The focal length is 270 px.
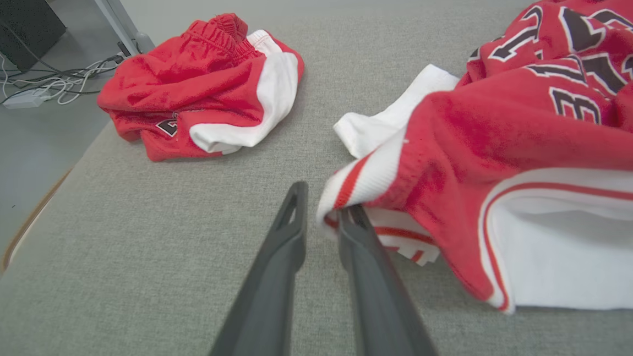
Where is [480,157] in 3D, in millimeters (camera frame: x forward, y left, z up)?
(107, -67, 9)

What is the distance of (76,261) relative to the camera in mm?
197

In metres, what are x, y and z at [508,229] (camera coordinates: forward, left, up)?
(0.126, -0.094, -0.025)

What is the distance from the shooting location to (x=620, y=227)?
12.3cm

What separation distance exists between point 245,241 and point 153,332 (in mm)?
71

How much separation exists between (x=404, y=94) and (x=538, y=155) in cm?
12.6

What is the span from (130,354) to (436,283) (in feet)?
0.578

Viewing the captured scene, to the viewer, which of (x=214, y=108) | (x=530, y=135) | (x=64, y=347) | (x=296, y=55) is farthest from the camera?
(x=296, y=55)

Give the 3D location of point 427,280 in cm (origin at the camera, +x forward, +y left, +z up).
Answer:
(14.7, -6.2, -5.7)

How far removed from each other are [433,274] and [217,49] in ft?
0.830

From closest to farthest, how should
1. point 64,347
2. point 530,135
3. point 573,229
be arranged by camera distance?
point 530,135
point 573,229
point 64,347

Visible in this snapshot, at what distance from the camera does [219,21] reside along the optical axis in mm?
280

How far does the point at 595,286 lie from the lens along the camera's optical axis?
0.124m

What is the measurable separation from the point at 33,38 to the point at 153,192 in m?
1.914

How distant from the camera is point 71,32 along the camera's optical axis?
1602mm

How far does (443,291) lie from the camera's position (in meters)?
0.143

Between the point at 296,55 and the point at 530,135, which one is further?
the point at 296,55

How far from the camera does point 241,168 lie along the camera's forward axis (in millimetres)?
212

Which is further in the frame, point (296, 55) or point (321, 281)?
point (296, 55)

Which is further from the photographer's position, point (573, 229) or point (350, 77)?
point (350, 77)

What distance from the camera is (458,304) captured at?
5.47 inches

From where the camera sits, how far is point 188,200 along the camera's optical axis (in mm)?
205

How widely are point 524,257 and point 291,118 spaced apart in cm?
18.7
